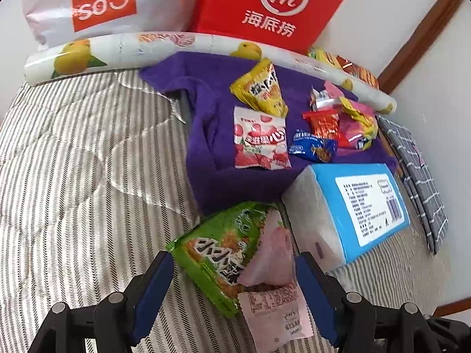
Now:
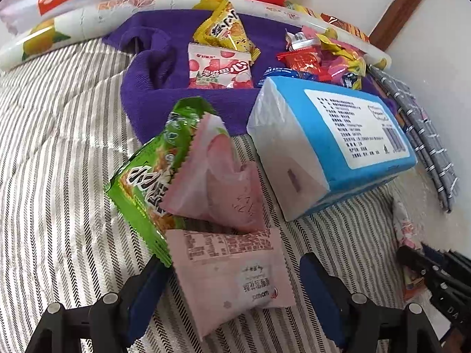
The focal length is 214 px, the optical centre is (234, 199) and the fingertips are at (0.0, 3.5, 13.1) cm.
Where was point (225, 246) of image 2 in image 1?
[274, 301]
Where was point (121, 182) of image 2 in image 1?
[187, 247]
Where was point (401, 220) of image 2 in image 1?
[391, 267]
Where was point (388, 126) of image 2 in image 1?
[390, 198]
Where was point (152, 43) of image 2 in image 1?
[197, 96]
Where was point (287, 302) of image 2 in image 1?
[308, 333]
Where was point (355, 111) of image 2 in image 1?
[368, 190]
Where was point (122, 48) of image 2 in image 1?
[164, 92]
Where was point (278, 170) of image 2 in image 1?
[307, 239]
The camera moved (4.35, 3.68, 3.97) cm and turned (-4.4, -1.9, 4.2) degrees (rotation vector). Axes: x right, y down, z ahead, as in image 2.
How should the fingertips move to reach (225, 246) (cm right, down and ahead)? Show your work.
Match in image 1: (274, 301)
Lens distortion: too large to triangulate
Depth by eye ≈ 10.7 cm
Right of the camera = (x − centre x) × depth ÷ focal length = (225 − 234) × 10.7 ÷ 214 = -0.5 cm
Down from the camera = (y − centre y) × depth ÷ focal length = (246 − 199) × 10.7 ÷ 214 = 2.4 cm
From the fingertips = (right, down, depth) − fingertips = (-0.5, 2.4, 10.7) − (0.0, 3.5, 13.1) = (-0.5, -1.1, -2.4) cm
Between the fingers? maybe
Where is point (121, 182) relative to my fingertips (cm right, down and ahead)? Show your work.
Match in image 1: (187, 247)
Lens distortion: too large to triangulate
Depth by eye ≈ 11.5 cm
Right of the camera ≈ -6.7 cm
Down from the camera ≈ -1.0 cm
From the fingertips = (right, down, depth) − fingertips = (-6.7, -1.0, 11.5) − (0.0, 3.5, 13.1) = (-6.7, -4.5, -1.6) cm
Between the fingers? no
